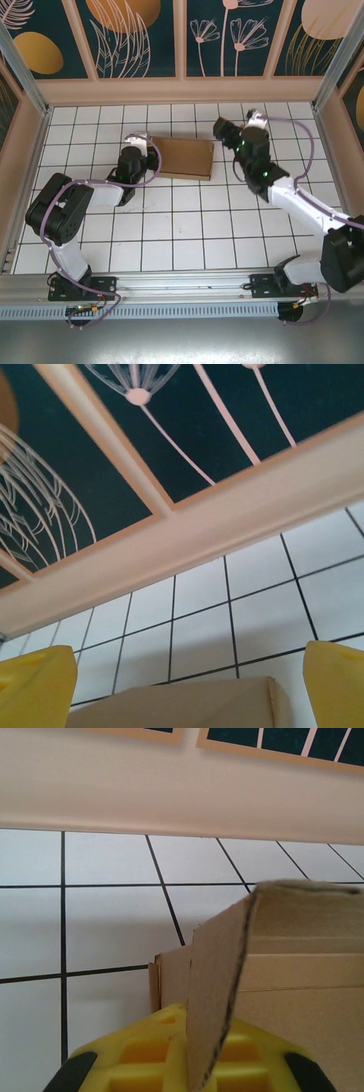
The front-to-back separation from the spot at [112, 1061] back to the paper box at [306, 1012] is 7 inches.
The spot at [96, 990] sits 9 inches from the camera.
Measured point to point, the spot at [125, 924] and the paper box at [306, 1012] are 7 inches apart.
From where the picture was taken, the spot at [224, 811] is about 17 inches away.
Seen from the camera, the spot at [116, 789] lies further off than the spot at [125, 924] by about 4 inches.
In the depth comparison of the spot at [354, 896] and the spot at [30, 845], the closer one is the spot at [354, 896].
